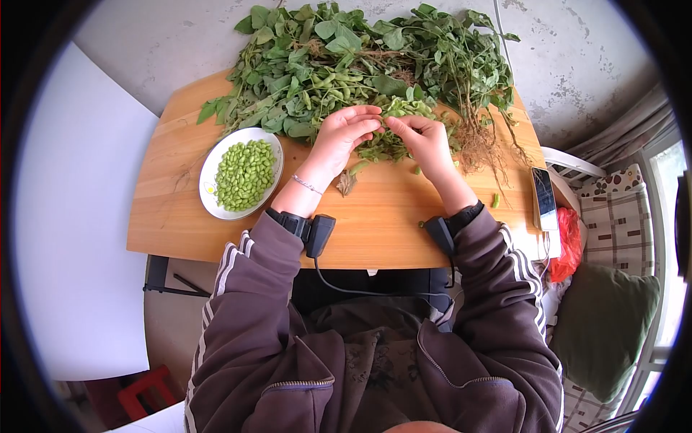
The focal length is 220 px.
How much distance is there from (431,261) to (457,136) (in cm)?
27.0

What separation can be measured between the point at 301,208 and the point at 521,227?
0.45 m

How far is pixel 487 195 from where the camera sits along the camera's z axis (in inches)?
15.46

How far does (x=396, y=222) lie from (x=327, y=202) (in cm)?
12.9

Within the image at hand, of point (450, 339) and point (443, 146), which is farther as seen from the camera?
point (443, 146)

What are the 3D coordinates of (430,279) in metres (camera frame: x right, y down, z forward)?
(0.188, 0.131, 0.518)

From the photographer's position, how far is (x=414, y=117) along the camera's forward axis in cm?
30.4

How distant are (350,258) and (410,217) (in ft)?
0.42

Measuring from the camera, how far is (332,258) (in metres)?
0.37

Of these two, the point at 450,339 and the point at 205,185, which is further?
the point at 205,185

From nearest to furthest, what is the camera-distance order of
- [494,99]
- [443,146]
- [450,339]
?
[450,339] < [443,146] < [494,99]

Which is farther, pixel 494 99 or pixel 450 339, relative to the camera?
pixel 494 99

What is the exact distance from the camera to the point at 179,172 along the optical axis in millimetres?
426

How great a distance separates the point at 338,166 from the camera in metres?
0.34

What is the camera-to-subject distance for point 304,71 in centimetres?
35.7

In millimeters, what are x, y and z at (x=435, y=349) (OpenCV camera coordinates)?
(107, 165, 251)

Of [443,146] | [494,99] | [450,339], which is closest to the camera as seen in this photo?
[450,339]

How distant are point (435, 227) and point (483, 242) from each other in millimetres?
84

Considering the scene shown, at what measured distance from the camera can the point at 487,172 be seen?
40.3cm

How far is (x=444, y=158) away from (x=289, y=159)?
11.43 inches

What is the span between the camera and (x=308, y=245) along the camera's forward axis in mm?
341

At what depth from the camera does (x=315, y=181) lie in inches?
12.83

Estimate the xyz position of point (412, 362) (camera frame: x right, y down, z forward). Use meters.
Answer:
(0.072, 0.173, 0.238)
